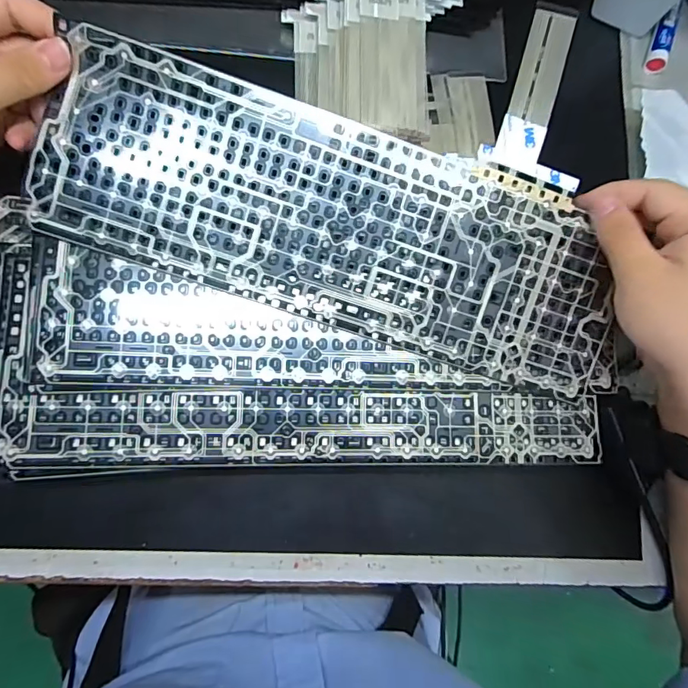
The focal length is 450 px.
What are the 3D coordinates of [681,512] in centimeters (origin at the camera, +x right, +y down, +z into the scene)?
(22.0, 11.0, 29.3)

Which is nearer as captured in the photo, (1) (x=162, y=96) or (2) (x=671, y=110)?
(1) (x=162, y=96)

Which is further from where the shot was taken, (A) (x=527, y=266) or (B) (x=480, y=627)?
(B) (x=480, y=627)

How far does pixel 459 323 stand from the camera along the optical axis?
290mm

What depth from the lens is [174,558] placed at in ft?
0.925

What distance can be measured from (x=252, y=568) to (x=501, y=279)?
0.244m

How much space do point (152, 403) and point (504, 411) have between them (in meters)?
0.221

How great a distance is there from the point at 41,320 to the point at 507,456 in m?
0.296

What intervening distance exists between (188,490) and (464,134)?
11.85 inches

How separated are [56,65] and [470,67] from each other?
0.915ft

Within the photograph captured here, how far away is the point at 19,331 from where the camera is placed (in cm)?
26.0

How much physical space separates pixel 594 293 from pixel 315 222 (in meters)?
0.186

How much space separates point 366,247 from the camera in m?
0.280

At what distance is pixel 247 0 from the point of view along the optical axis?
1.078ft

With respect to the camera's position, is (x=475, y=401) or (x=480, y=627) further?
(x=480, y=627)

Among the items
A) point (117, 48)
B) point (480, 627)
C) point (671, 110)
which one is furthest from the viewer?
point (480, 627)

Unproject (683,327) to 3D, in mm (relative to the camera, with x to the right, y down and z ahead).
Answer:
(181, -9, 240)

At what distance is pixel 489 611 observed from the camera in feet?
4.274

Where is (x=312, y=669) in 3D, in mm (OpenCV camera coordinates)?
(-20, 202, 278)

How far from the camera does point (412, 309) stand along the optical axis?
11.32 inches

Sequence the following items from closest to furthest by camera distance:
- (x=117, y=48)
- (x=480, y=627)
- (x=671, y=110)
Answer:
(x=117, y=48) < (x=671, y=110) < (x=480, y=627)

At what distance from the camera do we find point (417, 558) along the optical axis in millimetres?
305

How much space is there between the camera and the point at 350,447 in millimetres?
281
